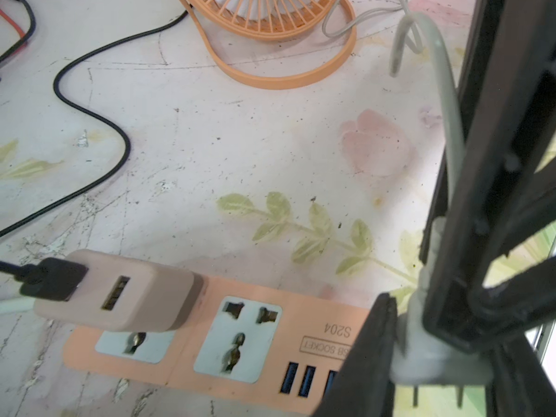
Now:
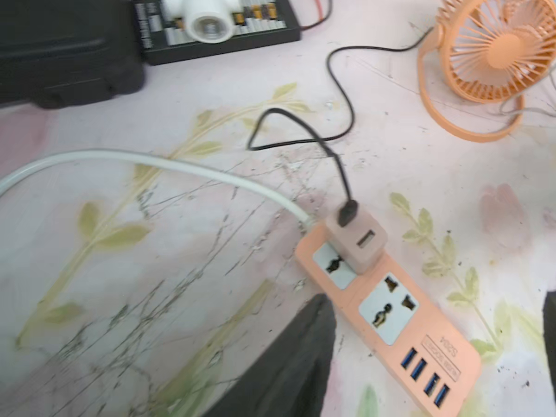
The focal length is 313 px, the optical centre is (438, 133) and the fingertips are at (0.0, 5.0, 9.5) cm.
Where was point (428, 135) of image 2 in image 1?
[246, 107]
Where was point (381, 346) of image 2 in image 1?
[243, 391]
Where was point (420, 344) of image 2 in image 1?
[299, 351]
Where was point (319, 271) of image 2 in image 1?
[114, 360]
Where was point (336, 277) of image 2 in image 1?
[146, 352]
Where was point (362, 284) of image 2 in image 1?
[188, 336]
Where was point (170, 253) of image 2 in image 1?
out of view
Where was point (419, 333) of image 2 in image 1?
[293, 341]
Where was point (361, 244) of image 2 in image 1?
[110, 305]
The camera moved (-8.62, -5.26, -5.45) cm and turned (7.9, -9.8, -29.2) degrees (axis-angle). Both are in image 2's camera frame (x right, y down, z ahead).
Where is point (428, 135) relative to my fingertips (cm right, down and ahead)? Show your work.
Same point in image 1: (246, 107)
Lens distortion: small
Corrected for the turn = (246, 107) rotated by (-7.9, 9.8, 29.2) degrees = (337, 80)
Shift in x = 337 - 428 = -91 px
Pixels from centre = 337 - 438 = -101 px
Depth = (focal length * move right - pixels from centre * move ahead) / shift = (313 * (-8.62) - (-101) * (-5.45)) / (-91) = (-2698.06 - 550.45) / (-91) = -3248.51 / (-91) = 35.7 cm
Right of the camera = (x - centre x) * depth / focal length = (428 - 438) * 35.7 / 313 = -1.1 cm
Down from the camera = (y - centre y) * depth / focal length = (135 - 133) * 35.7 / 313 = 0.2 cm
Offset = (right, down, depth) - fingertips = (-1.1, 0.2, 35.7) - (0.0, 5.0, 9.5) = (-1.1, -4.8, 26.2) cm
Between the fingers? no
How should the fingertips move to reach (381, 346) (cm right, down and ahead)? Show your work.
Same point in image 1: (243, 391)
Lens distortion: small
Corrected for the turn = (243, 391) rotated by (-7.9, 9.8, 29.2) degrees = (189, 313)
Shift in x = 189 - 381 = -192 px
Pixels from centre = 189 - 438 = -249 px
Depth = (focal length * move right - pixels from centre * move ahead) / shift = (313 * (-8.62) - (-249) * (-5.45)) / (-192) = (-2698.06 - 1357.05) / (-192) = -4055.11 / (-192) = 21.1 cm
Right of the camera ~ -3.9 cm
Down from the camera ~ 13.5 cm
Offset = (right, down, depth) - fingertips = (-3.9, 13.5, 21.1) - (0.0, 5.0, 9.5) = (-3.9, 8.5, 11.6) cm
Between the fingers? no
